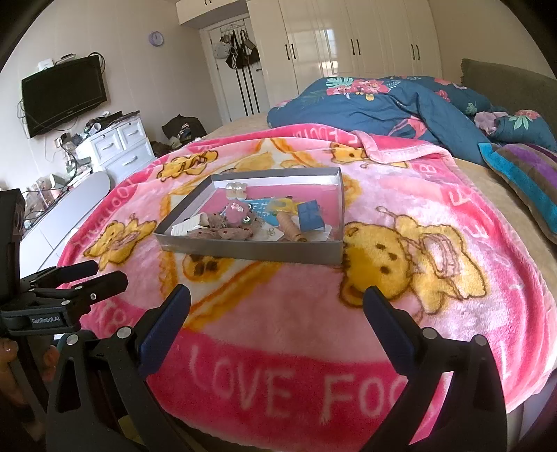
### Tell me if the point at column 327, row 180 is farther away than the white comb clip at column 190, row 224.
yes

### I need to know: is the blue floral quilt at column 400, row 101 nearer the camera than the pink bear blanket at column 279, row 330 is?
no

### Tell me the distance from the viewpoint to the white dresser at column 118, row 143.
116.0 centimetres

### What's the camera depth reading for the point at column 185, row 137?
200.4 centimetres

### Would you say the shallow grey box at column 244, row 252 sits under 20 centimetres away from the camera?
no

### Quick one: depth of the point at column 338, row 74?
203.7 centimetres

### Based on this photo, what's the distance between the white dresser at column 118, row 143 and the white comb clip at column 190, row 224?
147.4 centimetres

